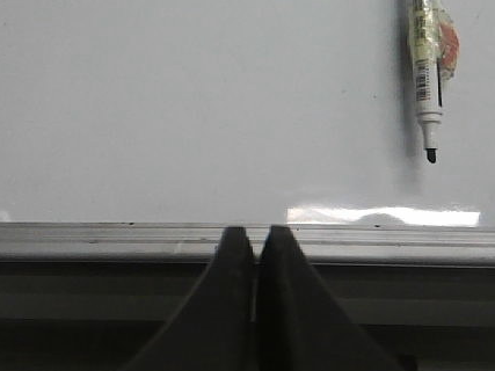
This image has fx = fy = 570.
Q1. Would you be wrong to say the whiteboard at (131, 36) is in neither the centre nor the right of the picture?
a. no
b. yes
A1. a.

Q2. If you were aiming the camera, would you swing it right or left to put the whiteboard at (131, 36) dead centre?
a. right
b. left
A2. b.

